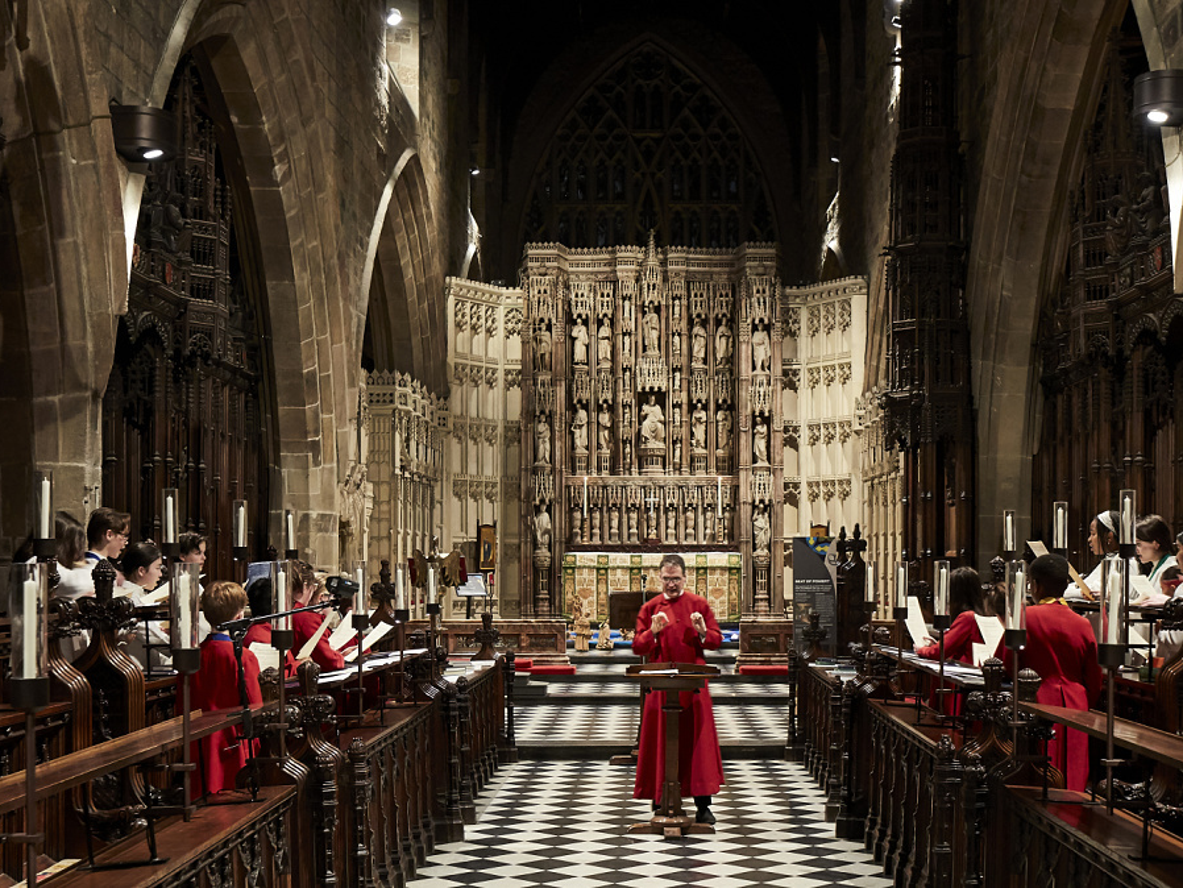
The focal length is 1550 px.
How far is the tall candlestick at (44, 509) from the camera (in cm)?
503.5
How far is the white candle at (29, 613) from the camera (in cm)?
327.5
